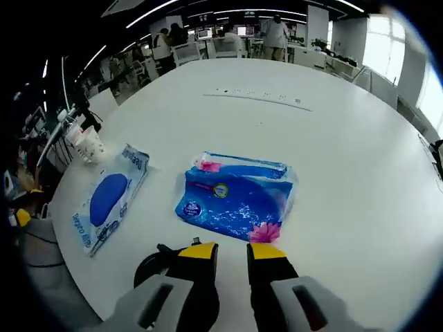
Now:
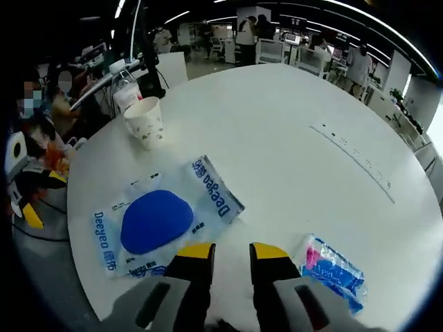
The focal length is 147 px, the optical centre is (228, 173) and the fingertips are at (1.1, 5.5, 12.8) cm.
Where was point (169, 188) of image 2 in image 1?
[111, 172]
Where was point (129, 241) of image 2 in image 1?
[96, 218]
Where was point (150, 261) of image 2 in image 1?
[108, 222]
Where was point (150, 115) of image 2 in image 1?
[90, 136]
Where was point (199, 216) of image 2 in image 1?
[129, 177]
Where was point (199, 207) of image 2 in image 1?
[129, 173]
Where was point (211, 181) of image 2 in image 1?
[131, 154]
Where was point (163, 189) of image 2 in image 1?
[108, 175]
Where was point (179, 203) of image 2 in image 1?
[118, 176]
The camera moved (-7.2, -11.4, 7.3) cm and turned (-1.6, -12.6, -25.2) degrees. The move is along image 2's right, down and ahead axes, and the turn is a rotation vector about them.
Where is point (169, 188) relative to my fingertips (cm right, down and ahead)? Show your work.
Same point in image 1: (111, 172)
Lens distortion: too large to triangulate
Estimated depth ≈ 19.0 cm
Right of the camera ≈ -8.0 cm
Down from the camera ≈ 2.0 cm
Offset = (right, down, depth) - fingertips = (-8.0, 2.0, 19.0) - (1.1, 5.5, 12.8) = (-9.1, -3.5, 6.2) cm
Would the fingertips close on that exact spot? no
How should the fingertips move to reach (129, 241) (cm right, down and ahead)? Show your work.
Same point in image 1: (96, 218)
Lens distortion: too large to triangulate
Estimated depth ≈ 14.5 cm
Right of the camera ≈ -13.0 cm
Down from the camera ≈ 8.9 cm
Offset = (right, down, depth) - fingertips = (-13.0, 8.9, 14.5) - (1.1, 5.5, 12.8) = (-14.1, 3.4, 1.7) cm
Would the fingertips close on that exact spot? no
